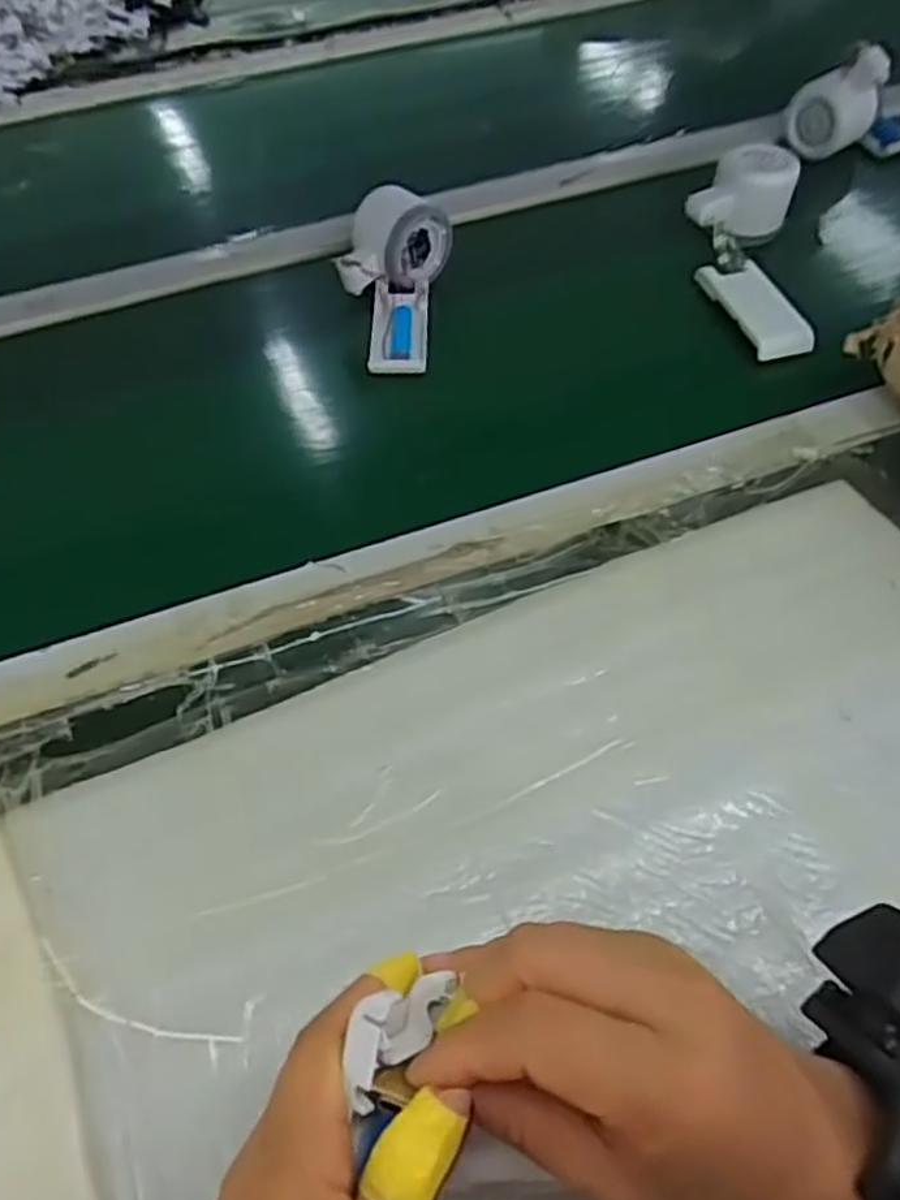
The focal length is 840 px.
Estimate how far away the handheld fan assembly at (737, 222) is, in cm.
59.3
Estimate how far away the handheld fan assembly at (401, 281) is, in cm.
60.3
